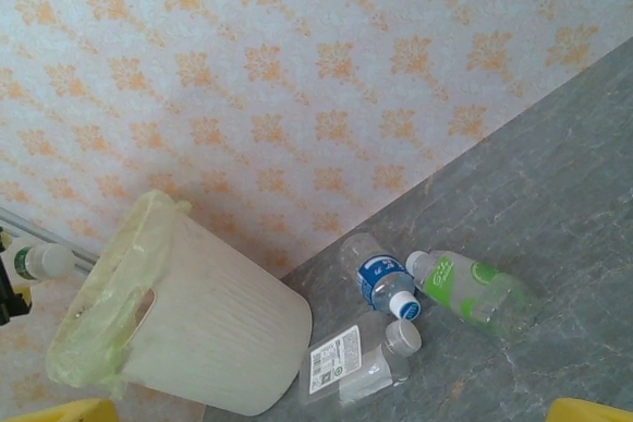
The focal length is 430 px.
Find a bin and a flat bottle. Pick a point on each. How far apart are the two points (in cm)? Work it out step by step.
Bin: at (195, 317), depth ≈ 54.5 cm
Flat bottle: at (354, 365), depth ≈ 48.1 cm
Difference in the image plane ≈ 20.5 cm
Depth difference = 54.5 - 48.1 = 6.4 cm
Straight-line distance = √(difference in the image plane² + depth difference²) = √(20.5² + 6.4²) = 21.5 cm
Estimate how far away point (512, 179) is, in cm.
51.7
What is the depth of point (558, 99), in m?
0.527
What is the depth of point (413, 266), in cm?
50.0
